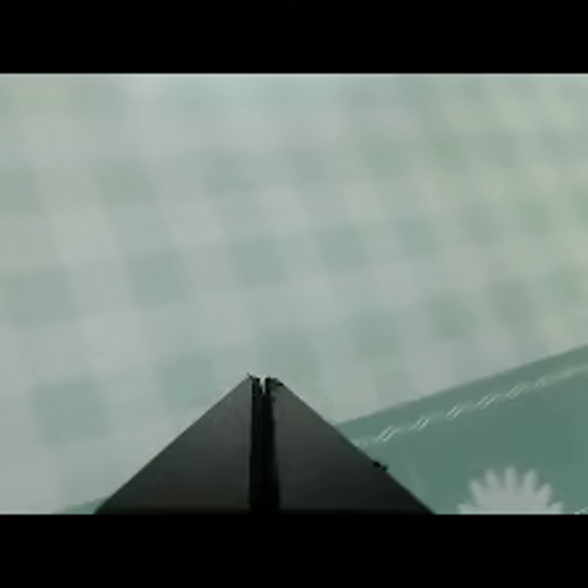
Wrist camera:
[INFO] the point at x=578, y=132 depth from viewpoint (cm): 67.4
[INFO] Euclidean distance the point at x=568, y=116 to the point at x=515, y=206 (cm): 14.7
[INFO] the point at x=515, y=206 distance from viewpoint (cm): 61.1
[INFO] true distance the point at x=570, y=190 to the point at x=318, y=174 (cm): 29.7
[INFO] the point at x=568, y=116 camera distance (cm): 67.5
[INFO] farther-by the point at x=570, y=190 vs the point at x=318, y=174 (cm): 12.7
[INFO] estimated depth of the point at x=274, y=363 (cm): 45.0
